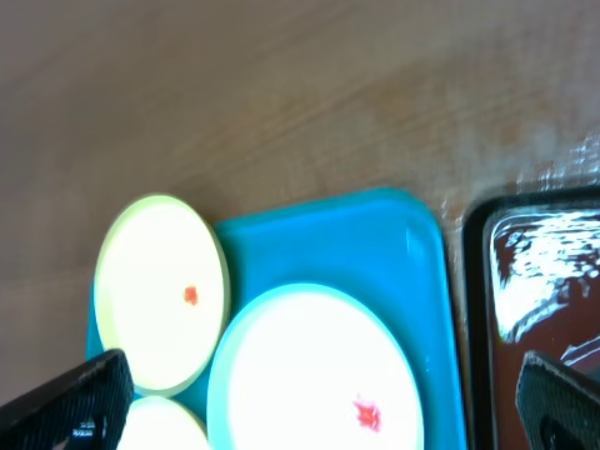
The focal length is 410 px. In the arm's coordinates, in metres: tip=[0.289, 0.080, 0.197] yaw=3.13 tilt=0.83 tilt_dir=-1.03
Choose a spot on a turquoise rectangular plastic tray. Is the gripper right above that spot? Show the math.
Turquoise rectangular plastic tray: at (355, 243)
Where the gripper would land: (475, 343)
Error right in the picture ≈ -0.087 m
Error up in the picture ≈ 0.076 m
Picture right, in the arm's axes = (cos(yaw), sin(yaw)) = (cos(3.13), sin(3.13)) = (-1.000, 0.012)
Picture up, in the arm's axes = (-sin(yaw), cos(yaw)) = (-0.012, -1.000)
Move = error right · picture right + error up · picture up = -0.087 · (-1.000, 0.012) + 0.076 · (-0.012, -1.000) = (0.086, -0.077) m
Goal = tip + move = (0.289, 0.080) + (0.086, -0.077) = (0.375, 0.003) m
Distance to move = √(0.086² + (-0.077)²) = 0.115 m
Lined up (within 0.02 m)? 0.115 ≥ 0.02, so no
